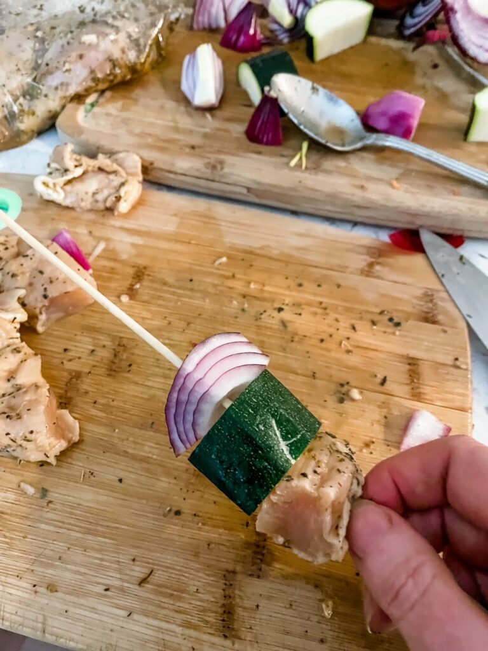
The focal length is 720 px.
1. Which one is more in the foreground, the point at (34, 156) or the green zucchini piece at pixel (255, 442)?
The green zucchini piece at pixel (255, 442), I think.
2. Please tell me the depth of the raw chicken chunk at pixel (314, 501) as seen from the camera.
Estimated at 8.1 inches.
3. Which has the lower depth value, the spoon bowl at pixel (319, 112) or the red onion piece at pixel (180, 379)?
The red onion piece is the nearer one.
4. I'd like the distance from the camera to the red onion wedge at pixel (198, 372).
About 8.6 inches from the camera.
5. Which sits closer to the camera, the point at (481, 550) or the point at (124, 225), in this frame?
The point at (481, 550) is nearer.
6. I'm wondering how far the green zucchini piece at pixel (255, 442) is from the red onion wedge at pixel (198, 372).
About 1.2 inches.
